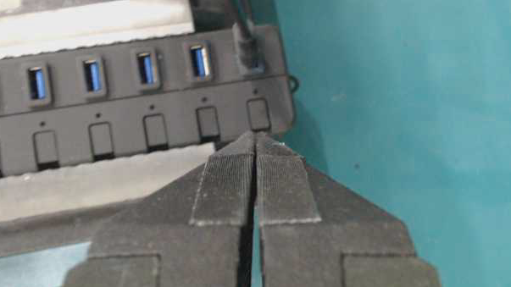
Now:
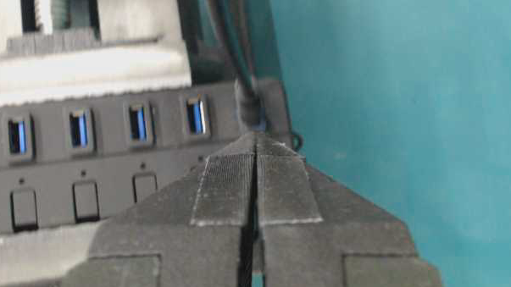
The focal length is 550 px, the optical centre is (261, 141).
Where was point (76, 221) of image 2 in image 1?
[94, 159]
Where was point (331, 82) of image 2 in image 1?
[326, 29]
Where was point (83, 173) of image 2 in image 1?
[98, 115]
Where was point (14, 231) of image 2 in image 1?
[39, 169]
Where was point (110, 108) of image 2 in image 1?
[119, 55]
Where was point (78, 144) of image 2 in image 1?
[92, 89]
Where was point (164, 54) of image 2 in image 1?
[167, 5]
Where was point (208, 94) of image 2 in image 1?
[209, 40]
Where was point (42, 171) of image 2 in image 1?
[61, 114]
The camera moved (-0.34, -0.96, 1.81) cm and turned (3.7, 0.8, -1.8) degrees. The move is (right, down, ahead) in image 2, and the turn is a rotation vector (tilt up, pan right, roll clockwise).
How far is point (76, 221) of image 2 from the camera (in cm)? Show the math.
In image 1: (94, 159)
Lens distortion: small
With the camera's turn undone = (94, 159) rotated by (-3.7, -0.8, 1.8) degrees = (84, 189)
Shift in y = 189 - 221 = -32 px
Pixels from centre = 189 - 141 = 48 px
Depth = (focal length * move down - pixels from centre * move ahead) / shift = (550 * (-0.96) - 48 * 1.81) / (-32) = (-528 - 86.88) / (-32) = -614.88 / (-32) = 19.2 cm
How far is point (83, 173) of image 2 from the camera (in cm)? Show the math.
In image 1: (98, 115)
Lens distortion: small
With the camera's turn undone = (98, 115) rotated by (-3.7, -0.8, 1.8) degrees = (90, 145)
Shift in y = 145 - 173 = -28 px
Pixels from centre = 145 - 141 = 4 px
Depth = (focal length * move down - pixels from centre * move ahead) / shift = (550 * (-0.96) - 4 * 1.81) / (-28) = (-528 - 7.24) / (-28) = -535.24 / (-28) = 19.1 cm
